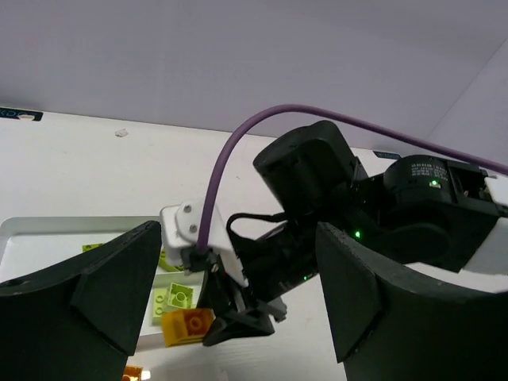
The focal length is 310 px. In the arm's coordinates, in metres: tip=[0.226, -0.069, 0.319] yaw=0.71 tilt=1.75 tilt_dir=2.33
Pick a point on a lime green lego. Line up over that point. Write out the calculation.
Lime green lego: pixel (180, 294)
Where the gripper would land: below the picture
Error right in the picture ≈ -0.004 m
Error up in the picture ≈ 0.122 m
Picture right, in the arm's axes = (cos(yaw), sin(yaw)) = (cos(0.71), sin(0.71)) = (0.758, 0.652)
Picture up, in the arm's axes = (-sin(yaw), cos(yaw)) = (-0.652, 0.758)
Move = error right × picture right + error up × picture up = -0.004 × (0.758, 0.652) + 0.122 × (-0.652, 0.758) = (-0.083, 0.090) m
New position = tip + move = (0.226, -0.069) + (-0.083, 0.090) = (0.143, 0.021) m
Distance to move = √((-0.083)² + 0.090²) = 0.122 m
Lined up before moving (within 0.02 m)? 0.122 ≥ 0.02, so no
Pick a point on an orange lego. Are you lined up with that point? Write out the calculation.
Orange lego: pixel (184, 325)
Where the gripper would land: below the picture
Error right in the picture ≈ 0.002 m
Error up in the picture ≈ 0.051 m
Picture right, in the arm's axes = (cos(yaw), sin(yaw)) = (cos(0.71), sin(0.71)) = (0.758, 0.652)
Picture up, in the arm's axes = (-sin(yaw), cos(yaw)) = (-0.652, 0.758)
Move = error right × picture right + error up × picture up = 0.002 × (0.758, 0.652) + 0.051 × (-0.652, 0.758) = (-0.032, 0.040) m
New position = tip + move = (0.226, -0.069) + (-0.032, 0.040) = (0.194, -0.029) m
Distance to move = √((-0.032)² + 0.040²) = 0.051 m
Lined up (within 0.02 m)? 0.051 ≥ 0.02, so no
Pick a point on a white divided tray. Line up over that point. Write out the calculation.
White divided tray: pixel (34, 242)
Where the gripper would land: below the picture
Error right in the picture ≈ -0.218 m
Error up in the picture ≈ 0.186 m
Picture right, in the arm's axes = (cos(yaw), sin(yaw)) = (cos(0.71), sin(0.71)) = (0.758, 0.652)
Picture up, in the arm's axes = (-sin(yaw), cos(yaw)) = (-0.652, 0.758)
Move = error right × picture right + error up × picture up = -0.218 × (0.758, 0.652) + 0.186 × (-0.652, 0.758) = (-0.287, -0.001) m
New position = tip + move = (0.226, -0.069) + (-0.287, -0.001) = (-0.061, -0.070) m
Distance to move = √((-0.287)² + (-0.001)²) = 0.287 m
Lined up before moving (within 0.02 m)? 0.287 ≥ 0.02, so no
